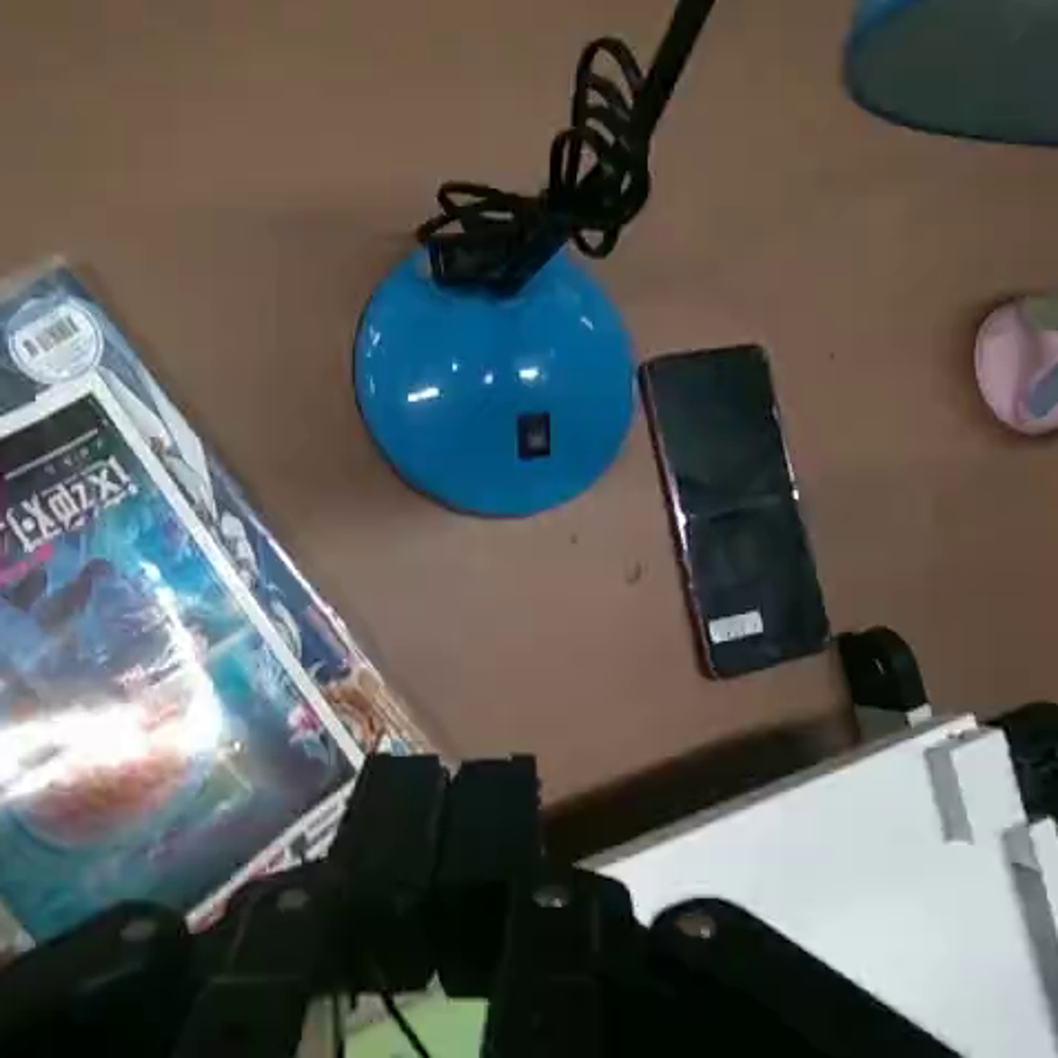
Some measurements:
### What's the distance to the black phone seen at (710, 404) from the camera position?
It's about 44.8 centimeters away.

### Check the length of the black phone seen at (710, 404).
I'd put the black phone seen at (710, 404) at 16.7 centimeters.

